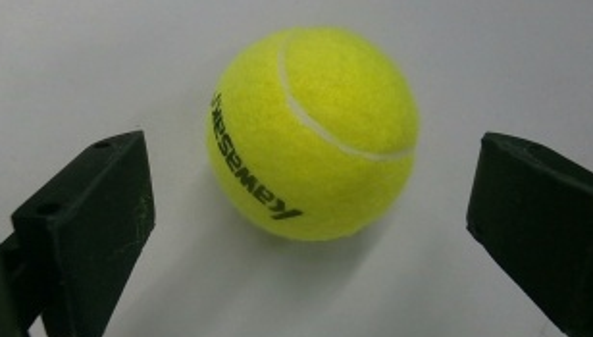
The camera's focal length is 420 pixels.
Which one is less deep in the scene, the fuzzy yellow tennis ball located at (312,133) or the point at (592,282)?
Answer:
Should be the point at (592,282).
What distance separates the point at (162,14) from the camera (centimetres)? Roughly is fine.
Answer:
Its depth is about 19 cm.
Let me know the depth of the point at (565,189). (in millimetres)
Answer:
The depth is 78 mm.
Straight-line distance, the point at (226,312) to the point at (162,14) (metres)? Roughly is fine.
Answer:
About 0.13 m apart.
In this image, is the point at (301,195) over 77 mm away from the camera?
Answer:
Yep.
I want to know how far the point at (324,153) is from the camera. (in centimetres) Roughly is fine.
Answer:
The camera is 11 cm from the point at (324,153).
